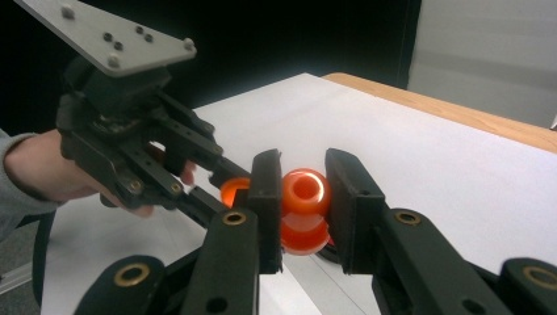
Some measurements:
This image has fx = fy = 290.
measured distance the small orange bottle at [304, 210] to the spot at [537, 38]: 167 cm
camera-to-small orange bottle at [304, 210] distance: 9 cm
farther of the spot at [331, 117] and the spot at [105, 278]: the spot at [331, 117]
the spot at [105, 278] distance from the spot at [331, 117]: 42 cm
distance between the spot at [402, 57] and the spot at [365, 288]: 157 cm
